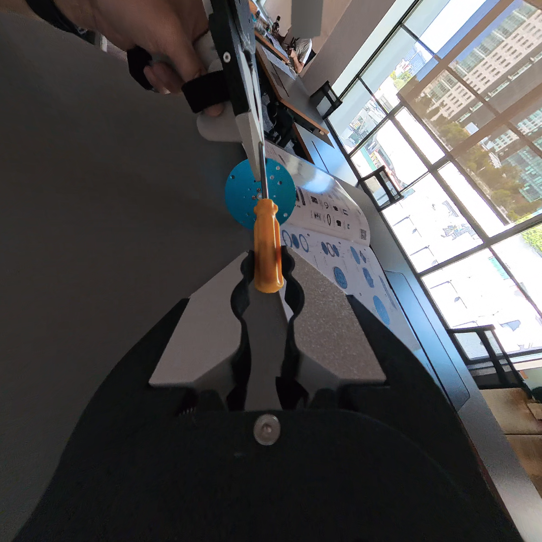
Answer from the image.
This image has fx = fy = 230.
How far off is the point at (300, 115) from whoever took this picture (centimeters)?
234 cm
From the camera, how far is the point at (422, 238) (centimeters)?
321 cm
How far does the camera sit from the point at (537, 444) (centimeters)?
200 cm
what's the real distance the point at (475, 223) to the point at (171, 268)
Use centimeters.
369 cm
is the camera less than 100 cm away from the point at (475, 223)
no
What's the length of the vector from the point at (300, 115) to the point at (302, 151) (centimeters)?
70 cm
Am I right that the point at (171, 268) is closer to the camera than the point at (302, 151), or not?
yes
